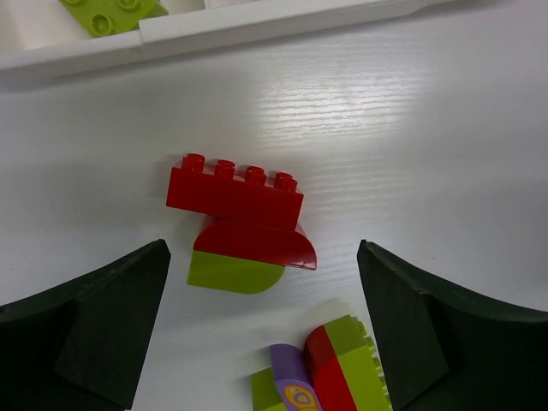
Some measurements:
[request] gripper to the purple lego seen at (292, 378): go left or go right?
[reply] Right
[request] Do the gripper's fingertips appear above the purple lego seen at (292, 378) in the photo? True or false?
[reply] True
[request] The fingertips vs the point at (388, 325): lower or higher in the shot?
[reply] Higher
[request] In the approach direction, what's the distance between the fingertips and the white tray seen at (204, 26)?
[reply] 4 centimeters
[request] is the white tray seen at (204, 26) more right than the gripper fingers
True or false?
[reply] False
